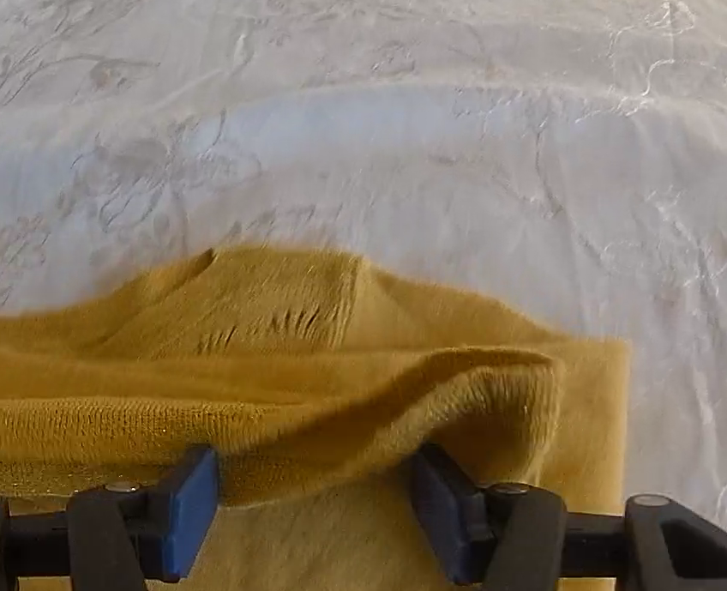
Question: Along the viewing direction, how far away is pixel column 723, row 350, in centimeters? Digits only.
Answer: 18.9

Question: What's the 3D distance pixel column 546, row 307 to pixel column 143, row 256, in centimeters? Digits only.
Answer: 14.6

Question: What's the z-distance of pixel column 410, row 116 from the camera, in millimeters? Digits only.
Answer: 258

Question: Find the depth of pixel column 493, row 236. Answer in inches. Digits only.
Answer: 8.7

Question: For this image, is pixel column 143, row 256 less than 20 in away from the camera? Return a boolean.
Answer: True

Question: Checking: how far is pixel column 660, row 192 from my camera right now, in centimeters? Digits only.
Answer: 22.9

